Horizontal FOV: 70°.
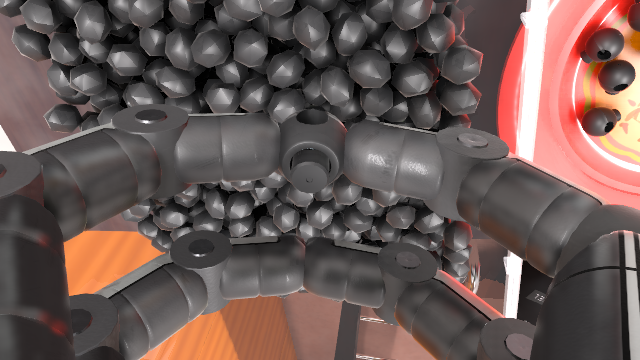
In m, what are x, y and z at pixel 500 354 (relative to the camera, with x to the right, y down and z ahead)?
(0.038, 0.037, 0.097)

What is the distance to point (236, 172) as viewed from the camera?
10.3 cm

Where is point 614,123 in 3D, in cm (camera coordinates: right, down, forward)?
(18.4, -3.5, 28.7)

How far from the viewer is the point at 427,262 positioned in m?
0.12

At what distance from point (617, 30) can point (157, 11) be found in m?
0.25

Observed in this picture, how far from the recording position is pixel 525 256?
0.09 metres

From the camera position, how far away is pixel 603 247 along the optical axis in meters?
0.07

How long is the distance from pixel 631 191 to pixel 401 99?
20.0 cm

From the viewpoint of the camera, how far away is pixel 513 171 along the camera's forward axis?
0.09m

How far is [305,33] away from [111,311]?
14.8cm

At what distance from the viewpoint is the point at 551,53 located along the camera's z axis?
0.868ft

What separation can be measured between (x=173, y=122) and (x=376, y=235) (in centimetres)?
22.9

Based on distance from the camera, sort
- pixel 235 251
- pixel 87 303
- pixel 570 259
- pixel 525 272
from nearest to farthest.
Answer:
pixel 570 259 < pixel 87 303 < pixel 235 251 < pixel 525 272

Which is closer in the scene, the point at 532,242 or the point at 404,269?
the point at 532,242

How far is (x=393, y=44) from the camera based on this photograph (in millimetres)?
214

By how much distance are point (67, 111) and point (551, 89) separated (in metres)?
0.29

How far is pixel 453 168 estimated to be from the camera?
0.321ft

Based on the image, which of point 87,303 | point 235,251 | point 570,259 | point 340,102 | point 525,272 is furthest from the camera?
point 525,272

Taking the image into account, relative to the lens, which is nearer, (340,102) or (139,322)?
(139,322)

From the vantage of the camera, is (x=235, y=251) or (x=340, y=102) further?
(x=340, y=102)

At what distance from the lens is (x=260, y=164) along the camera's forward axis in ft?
0.34

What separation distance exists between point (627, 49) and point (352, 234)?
0.20 meters

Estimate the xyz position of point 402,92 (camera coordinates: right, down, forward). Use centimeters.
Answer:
(4.0, -4.2, 22.2)
